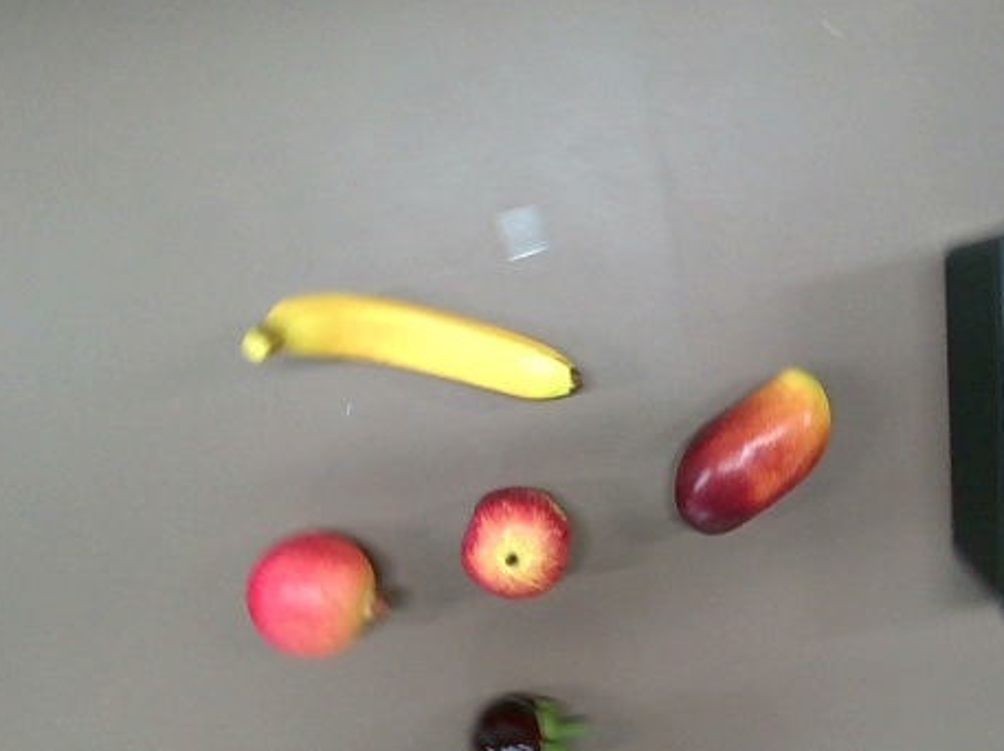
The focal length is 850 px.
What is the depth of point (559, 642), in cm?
60.3
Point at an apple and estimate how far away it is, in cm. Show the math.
Position in the image: (517, 541)
Endpoints: (507, 595), (528, 488)
Span in pixels = sqrt((528 - 507)^2 + (595 - 488)^2) = 109 px
True span ≈ 6.8 cm
Distance = focal length * true span / span in pixels = 850 * 6.8 / 109 = 53.0 cm
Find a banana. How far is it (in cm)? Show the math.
Position in the image: (411, 343)
Endpoints: (262, 321), (574, 365)
Span in pixels = sqrt((574 - 262)^2 + (365 - 321)^2) = 315 px
True span ≈ 17.9 cm
Distance = focal length * true span / span in pixels = 850 * 17.9 / 315 = 48.3 cm
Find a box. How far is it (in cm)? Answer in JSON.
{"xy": [978, 429], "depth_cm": 52.3}
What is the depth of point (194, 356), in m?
0.55
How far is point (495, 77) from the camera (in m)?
0.52
